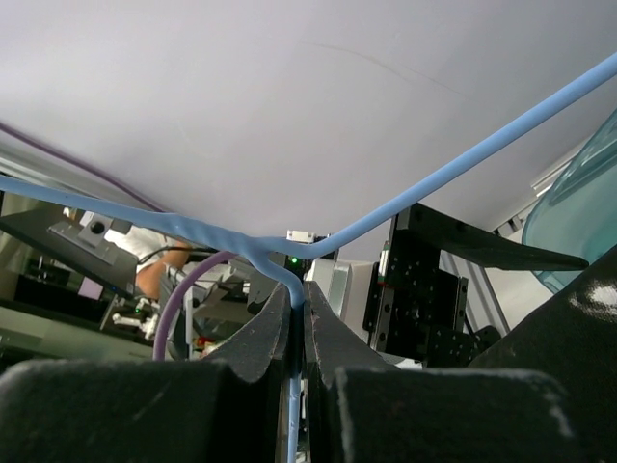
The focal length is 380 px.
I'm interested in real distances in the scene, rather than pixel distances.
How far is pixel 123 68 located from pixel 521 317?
0.659 m

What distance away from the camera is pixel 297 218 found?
2.291 ft

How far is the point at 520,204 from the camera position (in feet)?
2.140

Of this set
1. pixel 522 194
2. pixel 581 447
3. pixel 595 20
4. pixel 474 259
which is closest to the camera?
pixel 581 447

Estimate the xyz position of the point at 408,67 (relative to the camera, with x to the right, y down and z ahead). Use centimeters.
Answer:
(13.1, -22.0, 49.3)

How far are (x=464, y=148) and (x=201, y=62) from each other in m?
0.404

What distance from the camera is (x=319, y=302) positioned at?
11.5 cm

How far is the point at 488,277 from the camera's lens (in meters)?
0.630

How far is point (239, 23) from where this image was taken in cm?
45.9

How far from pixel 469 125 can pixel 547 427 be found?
0.595 m

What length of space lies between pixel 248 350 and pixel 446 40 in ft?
1.659

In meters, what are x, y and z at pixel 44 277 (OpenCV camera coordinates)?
(-3.095, 0.500, 4.387)

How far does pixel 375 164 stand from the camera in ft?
1.998

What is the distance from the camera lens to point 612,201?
19.89 inches

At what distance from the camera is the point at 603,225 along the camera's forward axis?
503 millimetres

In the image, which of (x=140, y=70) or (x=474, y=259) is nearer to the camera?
(x=474, y=259)

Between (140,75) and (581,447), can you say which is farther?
(140,75)
